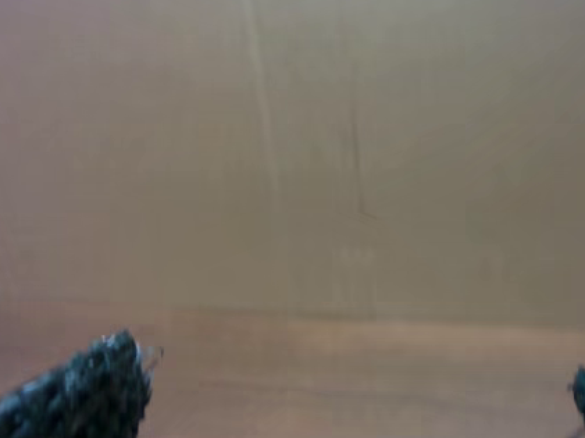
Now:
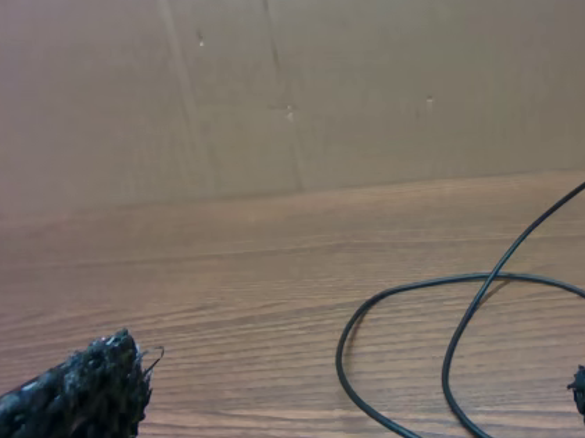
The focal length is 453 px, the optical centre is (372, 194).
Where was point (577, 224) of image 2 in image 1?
out of view
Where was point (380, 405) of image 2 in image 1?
out of view
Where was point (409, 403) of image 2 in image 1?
out of view
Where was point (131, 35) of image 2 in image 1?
[246, 183]
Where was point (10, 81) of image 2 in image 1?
[143, 206]
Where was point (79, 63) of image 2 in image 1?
[201, 199]
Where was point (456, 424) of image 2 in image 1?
out of view
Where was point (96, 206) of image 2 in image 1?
[194, 311]
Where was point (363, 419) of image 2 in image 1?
out of view
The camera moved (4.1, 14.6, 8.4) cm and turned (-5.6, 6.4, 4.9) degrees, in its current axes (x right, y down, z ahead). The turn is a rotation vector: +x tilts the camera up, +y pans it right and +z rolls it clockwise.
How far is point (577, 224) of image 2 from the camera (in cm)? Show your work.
Same point in image 1: out of view, so can't triangulate
Depth by eye ≈ 46.6 cm
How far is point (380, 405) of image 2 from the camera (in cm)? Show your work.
Same point in image 1: out of view, so can't triangulate
Depth by eye ≈ 30.3 cm
